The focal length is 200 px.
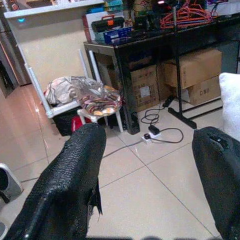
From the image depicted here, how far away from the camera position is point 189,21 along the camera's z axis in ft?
4.294

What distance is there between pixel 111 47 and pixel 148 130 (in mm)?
653

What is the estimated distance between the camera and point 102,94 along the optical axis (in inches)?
53.67

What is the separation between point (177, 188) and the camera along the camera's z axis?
41.90 inches

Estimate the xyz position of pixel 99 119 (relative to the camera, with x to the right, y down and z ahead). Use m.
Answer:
(-0.166, -0.003, 1.728)

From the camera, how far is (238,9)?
1.539 meters

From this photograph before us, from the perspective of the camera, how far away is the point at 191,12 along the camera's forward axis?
4.212 feet

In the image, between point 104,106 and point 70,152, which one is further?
point 104,106

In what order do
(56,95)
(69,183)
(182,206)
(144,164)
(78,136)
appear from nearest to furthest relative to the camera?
1. (69,183)
2. (78,136)
3. (182,206)
4. (144,164)
5. (56,95)

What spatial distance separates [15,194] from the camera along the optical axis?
1.240 m

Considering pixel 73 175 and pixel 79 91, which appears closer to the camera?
pixel 73 175

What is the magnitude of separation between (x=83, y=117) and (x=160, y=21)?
2.966 feet

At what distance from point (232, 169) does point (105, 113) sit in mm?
1338

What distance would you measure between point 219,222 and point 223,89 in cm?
33.7

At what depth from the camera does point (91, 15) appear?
5.254 ft

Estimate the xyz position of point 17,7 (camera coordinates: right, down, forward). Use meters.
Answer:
(-0.760, -0.834, 1.570)

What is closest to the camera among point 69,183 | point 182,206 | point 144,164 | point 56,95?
point 69,183

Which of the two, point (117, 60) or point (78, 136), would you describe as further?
point (117, 60)

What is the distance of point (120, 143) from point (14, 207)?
2.438 feet

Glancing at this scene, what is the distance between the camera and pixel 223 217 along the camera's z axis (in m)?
0.071

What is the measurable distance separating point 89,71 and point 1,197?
3.910ft

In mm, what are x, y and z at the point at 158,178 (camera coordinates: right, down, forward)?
(219, 331, 1145)

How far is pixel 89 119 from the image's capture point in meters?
1.613
